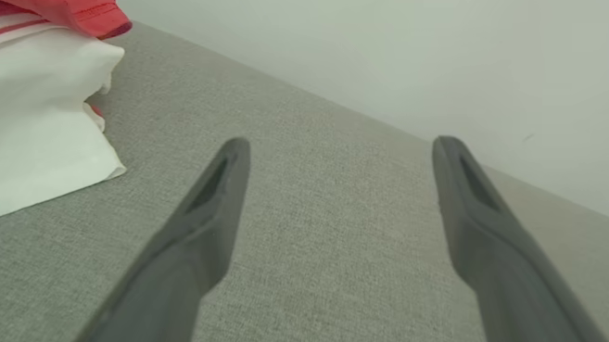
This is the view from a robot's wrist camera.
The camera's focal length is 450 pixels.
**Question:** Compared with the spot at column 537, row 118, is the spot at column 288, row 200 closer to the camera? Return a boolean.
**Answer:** True

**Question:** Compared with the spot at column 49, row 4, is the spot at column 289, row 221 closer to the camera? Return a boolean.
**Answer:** False

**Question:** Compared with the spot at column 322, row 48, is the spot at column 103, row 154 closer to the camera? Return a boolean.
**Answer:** True

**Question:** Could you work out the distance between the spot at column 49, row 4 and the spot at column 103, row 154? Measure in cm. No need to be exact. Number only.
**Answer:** 9

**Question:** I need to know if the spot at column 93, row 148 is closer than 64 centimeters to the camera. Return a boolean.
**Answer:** True

